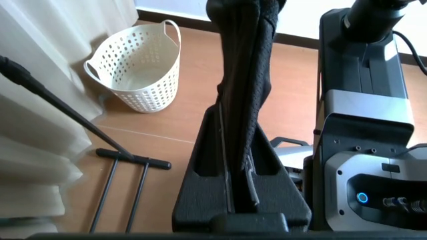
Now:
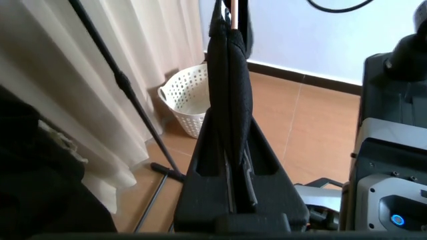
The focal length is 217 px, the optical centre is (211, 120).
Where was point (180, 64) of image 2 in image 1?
[108, 27]
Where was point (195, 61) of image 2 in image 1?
[126, 20]
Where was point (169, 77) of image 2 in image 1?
[97, 45]
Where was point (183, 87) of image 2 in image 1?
[117, 55]
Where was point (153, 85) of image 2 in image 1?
[76, 58]
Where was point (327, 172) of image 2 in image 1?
[280, 127]
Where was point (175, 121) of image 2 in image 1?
[116, 98]
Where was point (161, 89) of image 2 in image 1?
[88, 63]
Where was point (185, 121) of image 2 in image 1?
[126, 98]
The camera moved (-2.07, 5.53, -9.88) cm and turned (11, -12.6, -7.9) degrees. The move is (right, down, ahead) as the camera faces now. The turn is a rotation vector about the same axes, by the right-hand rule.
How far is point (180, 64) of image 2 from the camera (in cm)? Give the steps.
In image 1: (108, 27)
Lens distortion: small
With the camera's turn undone = (108, 27) rotated by (-11, 12.6, 7.9) degrees = (175, 69)
Shift in x = 175 - 180 = -5 px, too small to triangulate
Depth by eye ≈ 147.5 cm
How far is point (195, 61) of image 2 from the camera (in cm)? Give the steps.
In image 1: (126, 20)
Lens distortion: small
With the camera's turn undone = (126, 20) rotated by (-11, 12.6, 7.9) degrees = (191, 64)
Shift in x = 191 - 195 = -4 px, too small to triangulate
Depth by eye ≈ 167.0 cm
